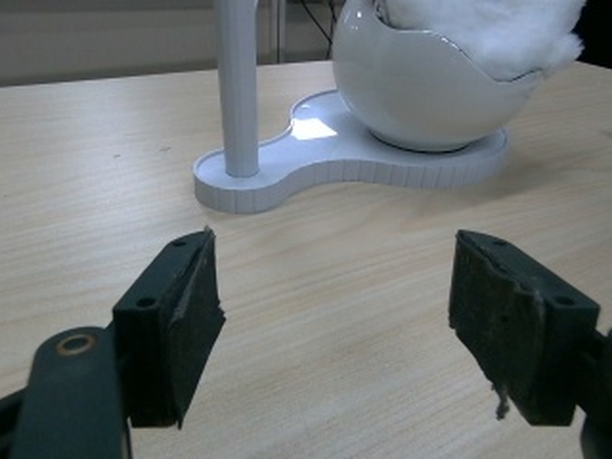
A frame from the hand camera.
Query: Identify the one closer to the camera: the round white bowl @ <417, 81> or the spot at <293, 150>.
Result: round white bowl @ <417, 81>
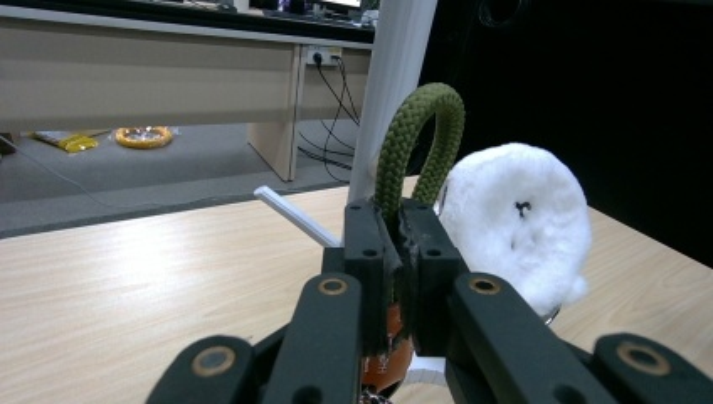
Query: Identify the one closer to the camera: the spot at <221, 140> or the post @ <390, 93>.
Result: post @ <390, 93>
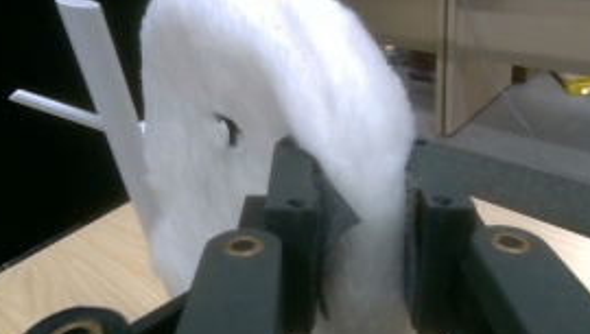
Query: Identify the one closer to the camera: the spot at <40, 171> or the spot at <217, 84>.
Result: spot at <217, 84>
